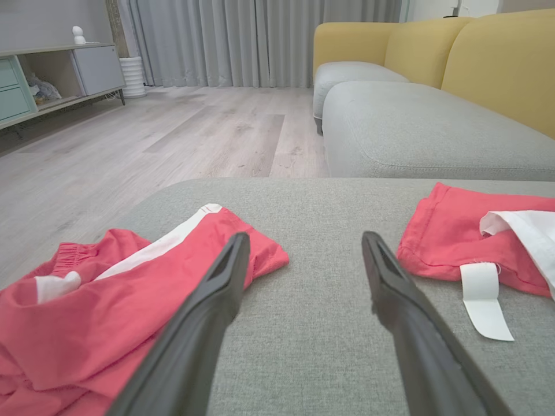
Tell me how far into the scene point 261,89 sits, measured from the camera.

Approx. 3.400 m.

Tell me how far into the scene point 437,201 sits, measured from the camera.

Approx. 0.289 m.

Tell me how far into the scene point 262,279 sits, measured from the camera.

Approx. 0.243 m.

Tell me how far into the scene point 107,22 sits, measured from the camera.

Approx. 2.777 m.

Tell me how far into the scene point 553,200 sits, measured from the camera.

Approx. 0.273 m.

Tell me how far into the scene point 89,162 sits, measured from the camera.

Approx. 1.548 m.

